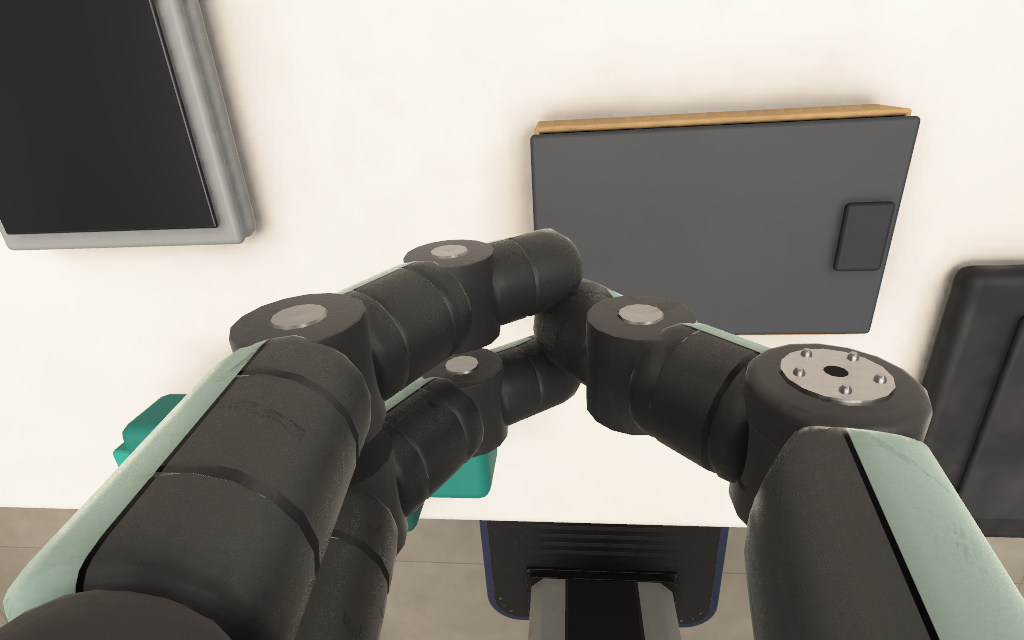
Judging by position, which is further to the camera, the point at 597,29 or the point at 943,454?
the point at 943,454

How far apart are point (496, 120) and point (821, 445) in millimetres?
274

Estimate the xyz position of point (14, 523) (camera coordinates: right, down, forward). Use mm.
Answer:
(-1475, 603, 1620)

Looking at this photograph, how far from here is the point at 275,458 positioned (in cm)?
6.4

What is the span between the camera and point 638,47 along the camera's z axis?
0.950ft

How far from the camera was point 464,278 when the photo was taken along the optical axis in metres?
0.12

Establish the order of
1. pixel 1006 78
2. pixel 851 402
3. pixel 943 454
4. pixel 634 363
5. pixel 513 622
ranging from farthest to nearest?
1. pixel 513 622
2. pixel 943 454
3. pixel 1006 78
4. pixel 634 363
5. pixel 851 402

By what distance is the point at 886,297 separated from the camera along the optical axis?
334 millimetres

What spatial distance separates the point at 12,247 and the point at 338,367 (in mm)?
394

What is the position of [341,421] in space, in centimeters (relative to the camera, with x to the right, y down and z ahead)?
(-2.5, 1.5, 7.9)

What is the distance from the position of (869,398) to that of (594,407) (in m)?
0.06

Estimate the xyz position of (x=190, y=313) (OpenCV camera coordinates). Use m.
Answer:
(-0.227, -0.005, 0.386)

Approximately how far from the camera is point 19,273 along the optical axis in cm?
38.5

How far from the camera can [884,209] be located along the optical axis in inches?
10.58

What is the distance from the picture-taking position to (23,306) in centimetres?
39.6

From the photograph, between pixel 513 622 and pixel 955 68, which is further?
pixel 513 622

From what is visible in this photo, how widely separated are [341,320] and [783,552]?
7.4cm

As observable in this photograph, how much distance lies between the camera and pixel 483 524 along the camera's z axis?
1.10 m

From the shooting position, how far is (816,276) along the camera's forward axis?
29.1cm

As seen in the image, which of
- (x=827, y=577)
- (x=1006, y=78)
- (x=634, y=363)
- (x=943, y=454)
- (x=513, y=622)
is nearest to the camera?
(x=827, y=577)

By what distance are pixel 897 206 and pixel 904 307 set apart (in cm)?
9.4

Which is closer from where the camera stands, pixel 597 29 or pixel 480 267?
pixel 480 267

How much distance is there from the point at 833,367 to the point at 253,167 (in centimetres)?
34.0
